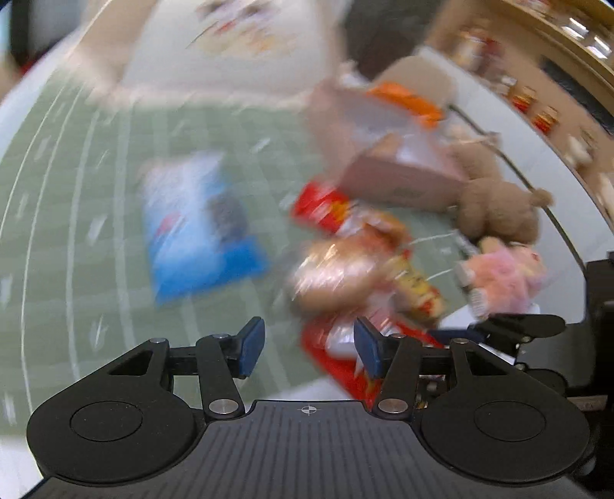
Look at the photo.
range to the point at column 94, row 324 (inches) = 6.2
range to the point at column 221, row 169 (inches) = 11.4
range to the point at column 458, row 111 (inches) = 42.5
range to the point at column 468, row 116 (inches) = 40.9
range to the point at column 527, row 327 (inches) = 6.8
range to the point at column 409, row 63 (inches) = 44.2
